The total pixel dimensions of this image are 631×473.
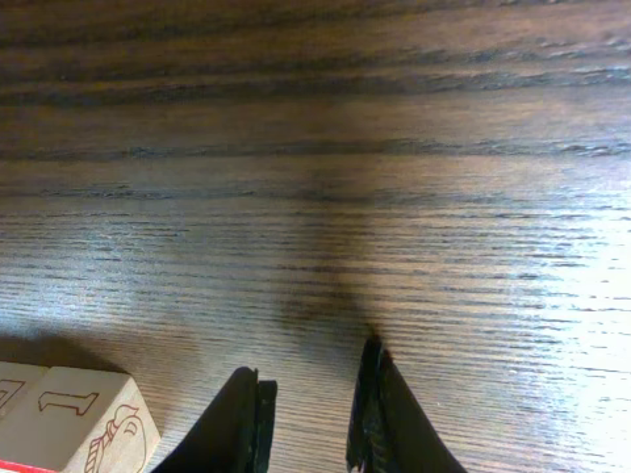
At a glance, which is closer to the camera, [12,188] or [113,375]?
[12,188]

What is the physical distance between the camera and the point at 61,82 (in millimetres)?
79

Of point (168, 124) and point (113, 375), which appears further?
point (113, 375)

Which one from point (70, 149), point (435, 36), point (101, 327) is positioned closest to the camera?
point (435, 36)

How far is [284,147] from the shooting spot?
7.6cm

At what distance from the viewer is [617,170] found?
6.8cm

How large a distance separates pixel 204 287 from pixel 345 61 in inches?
2.29

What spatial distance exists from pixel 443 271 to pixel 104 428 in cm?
9.6

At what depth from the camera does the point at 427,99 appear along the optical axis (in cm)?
6.8

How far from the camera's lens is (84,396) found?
0.115 m

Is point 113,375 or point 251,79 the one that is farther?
point 113,375

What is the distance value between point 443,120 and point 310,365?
0.064m

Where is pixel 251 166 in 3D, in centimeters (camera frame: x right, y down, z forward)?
(-1.2, -1.3, 8.0)

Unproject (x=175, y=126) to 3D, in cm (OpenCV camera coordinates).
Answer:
(-2.6, -2.1, 7.9)

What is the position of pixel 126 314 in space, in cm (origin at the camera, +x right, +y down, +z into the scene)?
(-4.9, 2.0, 10.8)

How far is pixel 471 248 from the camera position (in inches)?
3.12

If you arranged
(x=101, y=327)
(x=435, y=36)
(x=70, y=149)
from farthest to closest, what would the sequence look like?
(x=101, y=327)
(x=70, y=149)
(x=435, y=36)

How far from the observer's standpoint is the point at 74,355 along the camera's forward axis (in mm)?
122

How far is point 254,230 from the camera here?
0.087m

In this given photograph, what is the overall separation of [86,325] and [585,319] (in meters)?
0.118

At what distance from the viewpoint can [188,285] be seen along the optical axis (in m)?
0.098

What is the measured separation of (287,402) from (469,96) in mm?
85

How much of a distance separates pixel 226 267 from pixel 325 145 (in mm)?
36
